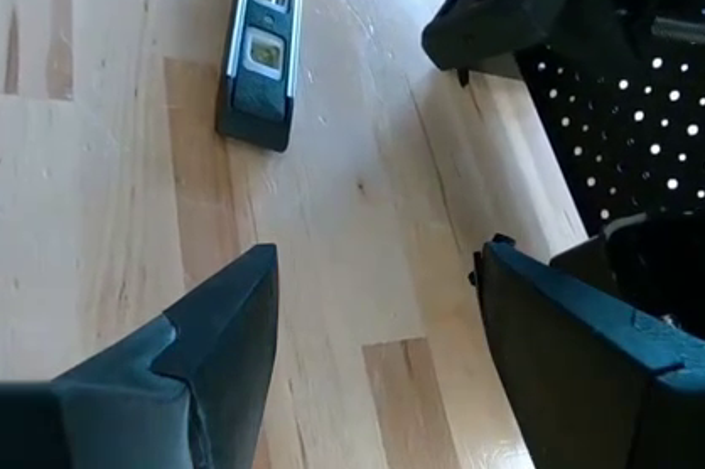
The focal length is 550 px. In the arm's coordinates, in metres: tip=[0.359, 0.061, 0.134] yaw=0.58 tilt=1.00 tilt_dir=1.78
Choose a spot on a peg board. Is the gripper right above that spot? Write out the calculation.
Peg board: pixel (682, 137)
Where the gripper would land: (177, 382)
Gap right in the picture: about 0.271 m
Gap up in the picture: about 0.154 m
Picture right, in the arm's axes = (cos(yaw), sin(yaw)) = (cos(0.58), sin(0.58)) = (0.836, 0.548)
Picture up, in the arm's axes = (-sin(yaw), cos(yaw)) = (-0.548, 0.836)
Move = gap right * picture right + gap up * picture up = 0.271 * (0.836, 0.548) + 0.154 * (-0.548, 0.836) = (0.142, 0.277) m
Goal = tip + move = (0.359, 0.061) + (0.142, 0.277) = (0.501, 0.338) m
Length of the move = sqrt(0.142^2 + 0.277^2) = 0.311 m
Lined up (within 0.02 m)? 0.311 >= 0.02, so no
